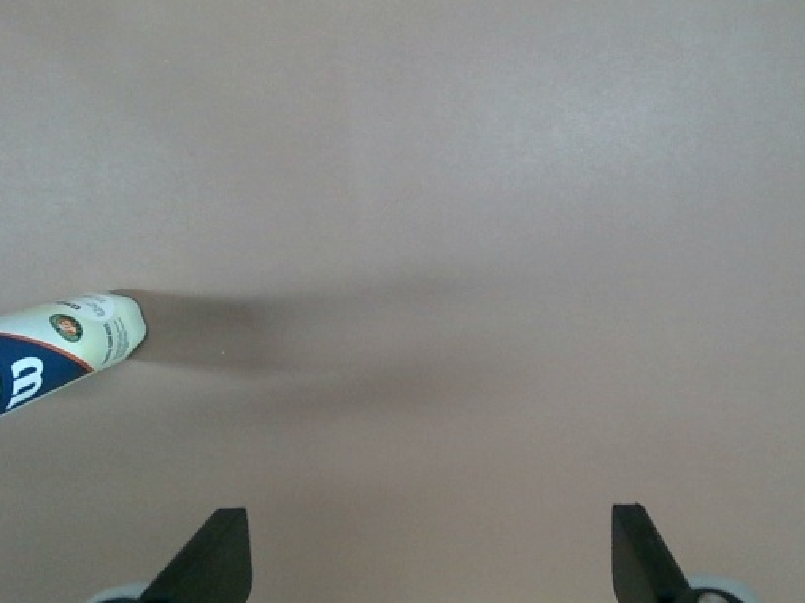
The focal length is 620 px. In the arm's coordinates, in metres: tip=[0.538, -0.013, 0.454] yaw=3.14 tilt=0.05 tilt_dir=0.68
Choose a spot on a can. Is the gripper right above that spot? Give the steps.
Can: at (18, 357)
Spot straight below the gripper: (474, 284)
Offset right in the image ~ -0.335 m
Offset up in the image ~ -0.028 m
Image right, in the arm's axes = (cos(yaw), sin(yaw)) = (cos(3.14), sin(3.14)) = (-1.000, 0.002)
Image up, in the arm's axes = (-sin(yaw), cos(yaw)) = (-0.002, -1.000)
Move = offset right * image right + offset up * image up = -0.335 * (-1.000, 0.002) + (-0.028) * (-0.002, -1.000) = (0.335, 0.027) m
Target = tip + move = (0.538, -0.013) + (0.335, 0.027) = (0.873, 0.014) m
Distance to move = sqrt(0.335**2 + 0.027**2) = 0.336 m
Lined up (within 0.02 m)? 0.336 >= 0.02, so no
